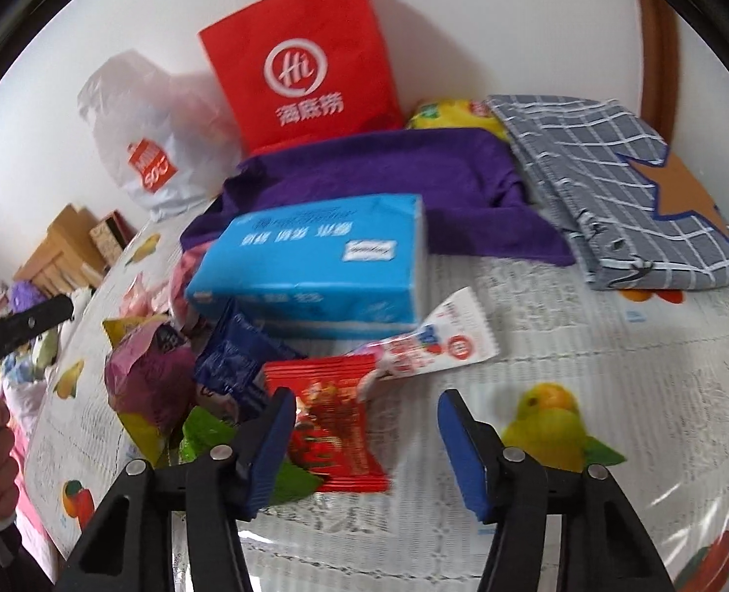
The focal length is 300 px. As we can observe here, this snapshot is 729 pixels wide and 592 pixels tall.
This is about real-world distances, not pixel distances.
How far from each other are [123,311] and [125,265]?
0.757ft

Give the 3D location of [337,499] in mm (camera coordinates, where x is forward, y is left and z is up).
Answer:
(127, 14, -101)

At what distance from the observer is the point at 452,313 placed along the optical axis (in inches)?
5.91

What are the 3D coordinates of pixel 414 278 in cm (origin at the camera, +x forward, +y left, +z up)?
(14.9, -2.5, 0.9)

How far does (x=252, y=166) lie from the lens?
1.298 ft

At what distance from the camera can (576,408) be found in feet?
0.43

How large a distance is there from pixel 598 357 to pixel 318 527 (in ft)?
0.62

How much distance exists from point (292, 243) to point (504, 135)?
1.074 feet

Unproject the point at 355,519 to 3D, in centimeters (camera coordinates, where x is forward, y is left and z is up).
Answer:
(11.8, 0.4, -10.8)

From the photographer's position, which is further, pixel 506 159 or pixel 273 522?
pixel 506 159

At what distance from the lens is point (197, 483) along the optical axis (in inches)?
2.21

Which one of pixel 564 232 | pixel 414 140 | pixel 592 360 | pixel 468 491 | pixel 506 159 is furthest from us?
pixel 414 140

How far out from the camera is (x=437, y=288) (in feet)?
0.69

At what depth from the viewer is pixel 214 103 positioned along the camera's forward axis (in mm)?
396

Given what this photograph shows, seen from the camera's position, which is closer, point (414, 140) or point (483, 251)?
point (483, 251)

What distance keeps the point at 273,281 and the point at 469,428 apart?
127mm

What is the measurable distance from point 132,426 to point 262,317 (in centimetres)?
11.2

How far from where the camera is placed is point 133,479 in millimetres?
51

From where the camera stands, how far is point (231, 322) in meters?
0.16

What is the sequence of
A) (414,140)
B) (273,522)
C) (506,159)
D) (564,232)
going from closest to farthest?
(273,522)
(564,232)
(506,159)
(414,140)

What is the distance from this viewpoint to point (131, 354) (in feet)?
0.40

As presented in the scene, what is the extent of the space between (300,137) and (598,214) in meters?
0.38

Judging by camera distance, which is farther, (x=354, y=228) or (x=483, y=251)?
(x=483, y=251)
